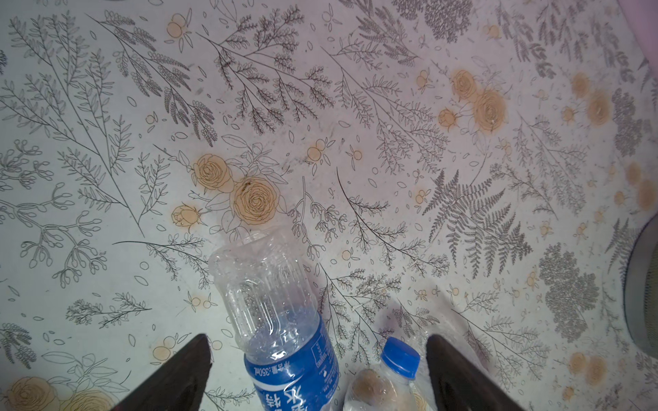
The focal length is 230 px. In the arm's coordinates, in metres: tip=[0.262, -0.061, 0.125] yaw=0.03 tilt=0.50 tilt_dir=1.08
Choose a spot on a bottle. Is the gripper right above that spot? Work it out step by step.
Bottle: pixel (261, 283)
Where the gripper would land: (287, 267)
Offset right in the picture ≈ -0.022 m
Offset up in the picture ≈ -0.012 m
Picture right, in the arm's axes = (cos(yaw), sin(yaw)) = (cos(0.03), sin(0.03)) = (1.000, 0.030)
Picture up, in the arm's axes = (-sin(yaw), cos(yaw)) = (-0.030, 1.000)
Move = offset right × picture right + offset up × picture up = -0.022 × (1.000, 0.030) + (-0.012) × (-0.030, 1.000) = (-0.022, -0.013) m
Target = tip + move = (0.262, -0.061) + (-0.022, -0.013) = (0.240, -0.074) m
Length of the move = √((-0.022)² + (-0.013)²) = 0.026 m
Lined up (within 0.02 m)? 0.026 ≥ 0.02, so no
